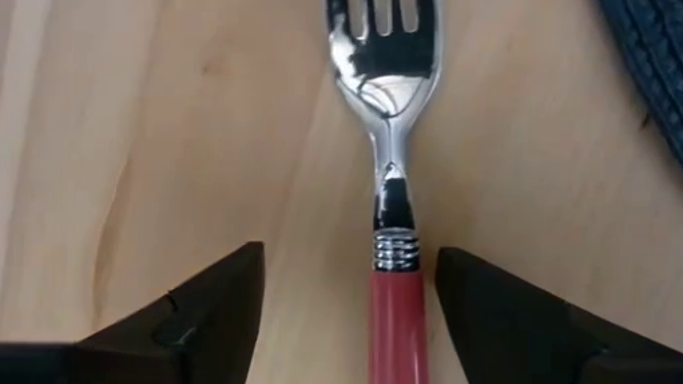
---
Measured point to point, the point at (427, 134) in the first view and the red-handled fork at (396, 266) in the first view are 3.1 centimetres apart.
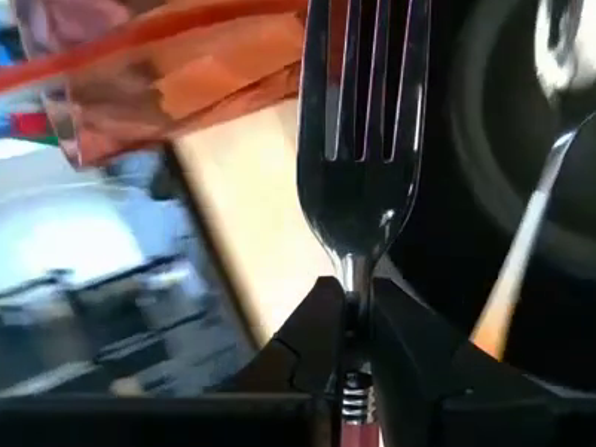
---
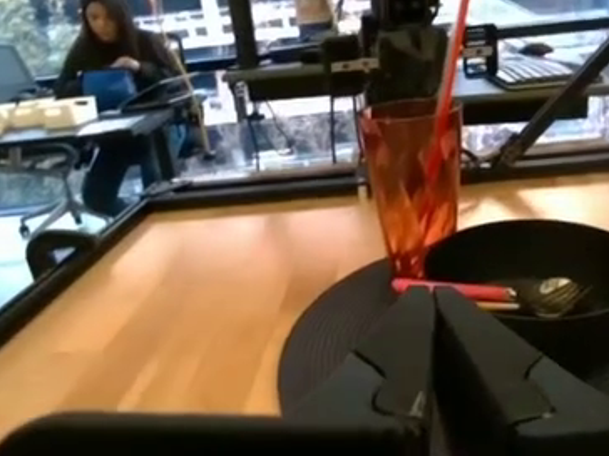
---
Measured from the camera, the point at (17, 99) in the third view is 322.6 centimetres away.
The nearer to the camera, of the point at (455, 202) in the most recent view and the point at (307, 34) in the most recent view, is the point at (455, 202) in the most recent view.
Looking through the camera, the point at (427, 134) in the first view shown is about 10.0 centimetres away.
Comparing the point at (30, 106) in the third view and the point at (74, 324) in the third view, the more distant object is the point at (30, 106) in the third view.
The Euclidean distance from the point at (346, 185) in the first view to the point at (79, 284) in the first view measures 8.1 centimetres.
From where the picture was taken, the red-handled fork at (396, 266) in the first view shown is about 9.7 centimetres away.
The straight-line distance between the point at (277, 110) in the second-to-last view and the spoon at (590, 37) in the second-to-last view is 24.9 centimetres.
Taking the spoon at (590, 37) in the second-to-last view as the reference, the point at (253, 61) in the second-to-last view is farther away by 4.1 centimetres.
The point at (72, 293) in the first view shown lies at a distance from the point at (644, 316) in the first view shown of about 14.5 centimetres.
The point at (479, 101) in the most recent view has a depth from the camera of 99.1 centimetres.
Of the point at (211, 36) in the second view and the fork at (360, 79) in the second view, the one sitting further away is the point at (211, 36) in the second view.
